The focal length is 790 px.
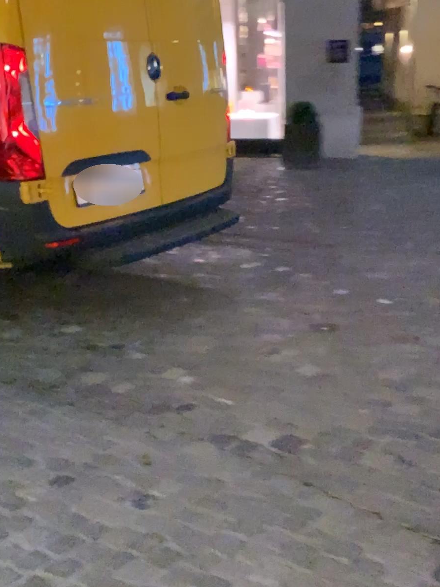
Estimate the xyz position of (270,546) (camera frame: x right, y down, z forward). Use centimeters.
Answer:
(14, 73, 223)

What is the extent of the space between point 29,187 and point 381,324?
1.83 meters

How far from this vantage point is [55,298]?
4.69 m

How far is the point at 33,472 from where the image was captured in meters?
2.69

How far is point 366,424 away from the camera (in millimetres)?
2943

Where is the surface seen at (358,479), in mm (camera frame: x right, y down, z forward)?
(464, 621, 2573)

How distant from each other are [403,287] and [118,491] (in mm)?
2597

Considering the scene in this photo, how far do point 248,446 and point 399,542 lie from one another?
769 millimetres

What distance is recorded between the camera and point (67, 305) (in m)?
4.54

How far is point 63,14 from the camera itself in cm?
351

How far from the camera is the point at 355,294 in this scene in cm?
450

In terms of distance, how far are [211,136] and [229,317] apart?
0.96m

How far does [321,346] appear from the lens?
3.72 metres

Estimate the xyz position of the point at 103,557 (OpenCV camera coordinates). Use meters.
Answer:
(-0.33, 0.74, 2.18)

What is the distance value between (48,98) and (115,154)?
0.44 metres

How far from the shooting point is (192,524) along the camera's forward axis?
2359mm

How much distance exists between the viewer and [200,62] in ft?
13.5
